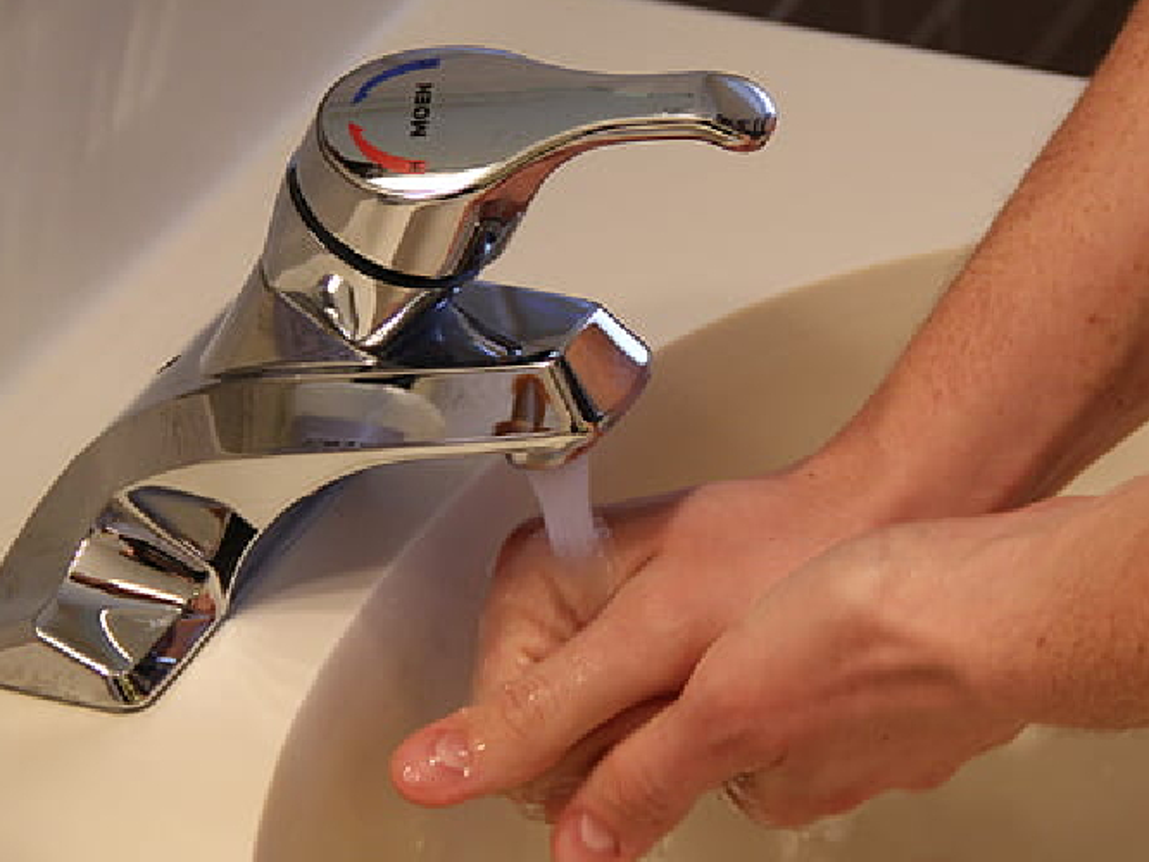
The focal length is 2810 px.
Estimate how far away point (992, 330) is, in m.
0.80
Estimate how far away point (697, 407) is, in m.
0.86
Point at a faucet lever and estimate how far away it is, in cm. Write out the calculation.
Pixel: (483, 149)
Edge pixels: (292, 192), (754, 83)
Apparent size = √((754 - 292)² + (192 - 83)²) = 475 px
Physical size ≈ 11.0 cm
Depth = focal length × physical size / apparent size = 2810 × 11.0 / 475 = 65.1 cm
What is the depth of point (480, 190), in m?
0.64
